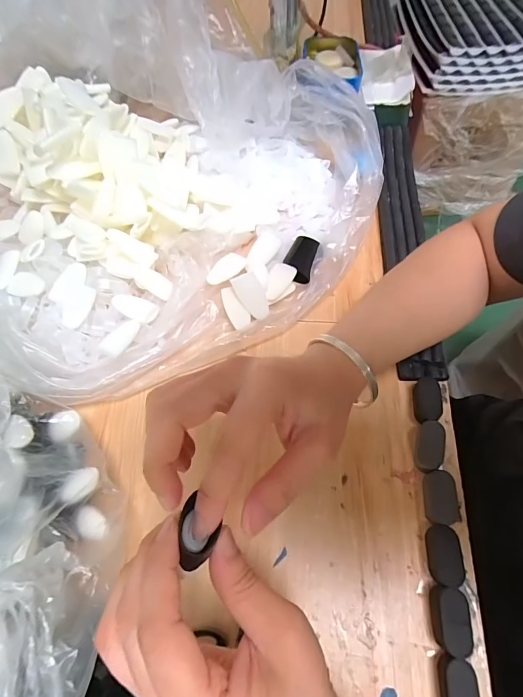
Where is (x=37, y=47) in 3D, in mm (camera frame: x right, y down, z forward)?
(-242, -326, 409)

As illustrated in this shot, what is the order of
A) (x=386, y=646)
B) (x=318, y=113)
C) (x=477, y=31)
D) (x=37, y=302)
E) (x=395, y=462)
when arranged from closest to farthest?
(x=386, y=646)
(x=395, y=462)
(x=37, y=302)
(x=318, y=113)
(x=477, y=31)

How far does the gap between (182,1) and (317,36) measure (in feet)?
0.615

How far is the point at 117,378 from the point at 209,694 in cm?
24.0

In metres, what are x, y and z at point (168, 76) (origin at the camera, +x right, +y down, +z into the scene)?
(-0.106, -0.310, 0.432)

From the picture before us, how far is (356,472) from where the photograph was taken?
302 millimetres

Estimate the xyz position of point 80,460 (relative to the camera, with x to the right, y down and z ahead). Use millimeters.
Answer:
(-144, 89, 302)

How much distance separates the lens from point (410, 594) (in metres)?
0.263

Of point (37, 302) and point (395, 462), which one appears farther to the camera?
point (37, 302)

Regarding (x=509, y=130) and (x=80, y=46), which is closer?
(x=80, y=46)

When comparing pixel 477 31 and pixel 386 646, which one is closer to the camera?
pixel 386 646

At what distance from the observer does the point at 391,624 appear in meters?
0.257

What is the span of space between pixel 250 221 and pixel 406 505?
30.1cm

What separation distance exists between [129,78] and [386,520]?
0.550 m

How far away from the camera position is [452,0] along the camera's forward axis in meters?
1.088

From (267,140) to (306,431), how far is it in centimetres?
38.1

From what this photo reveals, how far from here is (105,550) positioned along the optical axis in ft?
0.810

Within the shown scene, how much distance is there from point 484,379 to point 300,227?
69.5 centimetres

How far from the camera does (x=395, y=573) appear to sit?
27.0cm

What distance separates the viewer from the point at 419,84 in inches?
39.12

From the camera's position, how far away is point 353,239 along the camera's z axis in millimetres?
368

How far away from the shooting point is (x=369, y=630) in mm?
256

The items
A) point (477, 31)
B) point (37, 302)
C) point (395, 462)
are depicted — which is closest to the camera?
point (395, 462)
